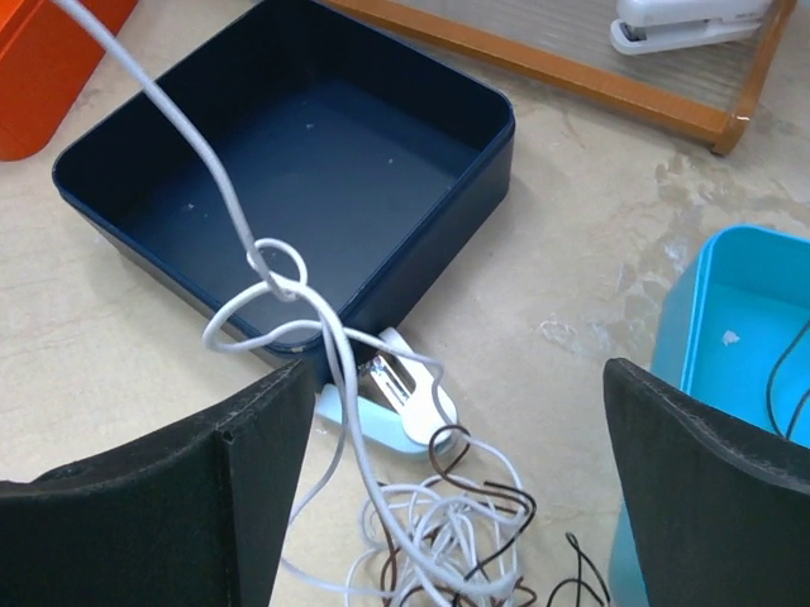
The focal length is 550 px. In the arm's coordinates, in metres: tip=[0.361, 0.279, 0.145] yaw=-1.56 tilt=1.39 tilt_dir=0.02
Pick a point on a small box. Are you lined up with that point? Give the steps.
Small box: at (8, 57)
Going straight down, the gripper lands at: (462, 474)
Gap right in the image ≈ -0.274 m
Gap up in the image ≈ 0.232 m
Image right, in the arm's axes = (cos(yaw), sin(yaw)) = (cos(-1.56), sin(-1.56)) = (0.011, -1.000)
Image up, in the arm's axes = (-sin(yaw), cos(yaw)) = (1.000, 0.011)
Move = gap right × image right + gap up × image up = -0.274 × (0.011, -1.000) + 0.232 × (1.000, 0.011) = (0.229, 0.277) m
New position = tip + move = (0.361, 0.279) + (0.229, 0.277) = (0.590, 0.556) m
Length of the move = √(0.229² + 0.277²) = 0.359 m
Lined up (within 0.02 m)? 0.359 ≥ 0.02, so no
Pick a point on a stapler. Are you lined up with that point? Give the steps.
Stapler: at (656, 25)
Going straight down, the gripper lands at: (462, 474)
Gap right in the image ≈ 0.125 m
Gap up in the image ≈ 0.273 m
Image right, in the arm's axes = (cos(yaw), sin(yaw)) = (cos(-1.56), sin(-1.56)) = (0.011, -1.000)
Image up, in the arm's axes = (-sin(yaw), cos(yaw)) = (1.000, 0.011)
Move = gap right × image right + gap up × image up = 0.125 × (0.011, -1.000) + 0.273 × (1.000, 0.011) = (0.274, -0.122) m
New position = tip + move = (0.361, 0.279) + (0.274, -0.122) = (0.635, 0.157) m
Length of the move = √(0.274² + (-0.122)²) = 0.300 m
Lined up (within 0.02 m)? 0.300 ≥ 0.02, so no
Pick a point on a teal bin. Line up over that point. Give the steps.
Teal bin: at (763, 277)
Going straight down, the gripper lands at: (462, 474)
Gap right in the image ≈ 0.161 m
Gap up in the image ≈ 0.097 m
Image right, in the arm's axes = (cos(yaw), sin(yaw)) = (cos(-1.56), sin(-1.56)) = (0.011, -1.000)
Image up, in the arm's axes = (-sin(yaw), cos(yaw)) = (1.000, 0.011)
Move = gap right × image right + gap up × image up = 0.161 × (0.011, -1.000) + 0.097 × (1.000, 0.011) = (0.099, -0.160) m
New position = tip + move = (0.361, 0.279) + (0.099, -0.160) = (0.460, 0.119) m
Length of the move = √(0.099² + (-0.160)²) = 0.188 m
Lined up already (within 0.02 m)? 0.188 ≥ 0.02, so no
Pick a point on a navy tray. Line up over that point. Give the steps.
Navy tray: at (357, 133)
Going straight down, the gripper lands at: (462, 474)
Gap right in the image ≈ -0.070 m
Gap up in the image ≈ 0.219 m
Image right, in the arm's axes = (cos(yaw), sin(yaw)) = (cos(-1.56), sin(-1.56)) = (0.011, -1.000)
Image up, in the arm's axes = (-sin(yaw), cos(yaw)) = (1.000, 0.011)
Move = gap right × image right + gap up × image up = -0.070 × (0.011, -1.000) + 0.219 × (1.000, 0.011) = (0.218, 0.072) m
New position = tip + move = (0.361, 0.279) + (0.218, 0.072) = (0.579, 0.351) m
Length of the move = √(0.218² + 0.072²) = 0.230 m
Lined up already (within 0.02 m)? 0.230 ≥ 0.02, so no
